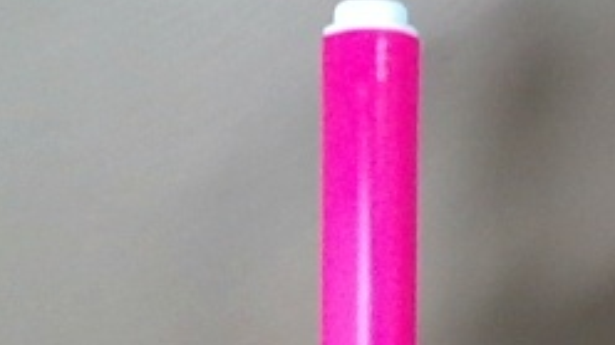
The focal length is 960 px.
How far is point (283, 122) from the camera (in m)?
0.22
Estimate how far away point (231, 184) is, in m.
0.22
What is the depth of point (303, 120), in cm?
21.8
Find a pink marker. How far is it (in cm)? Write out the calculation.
Location: (370, 43)
Endpoints: (323, 312), (415, 313)
Apparent span = sqrt((415 - 323)^2 + (313 - 312)^2) = 92 px
Physical span ≈ 1.4 cm
Depth = focal length * physical span / apparent span = 960 * 1.4 / 92 = 14.6 cm
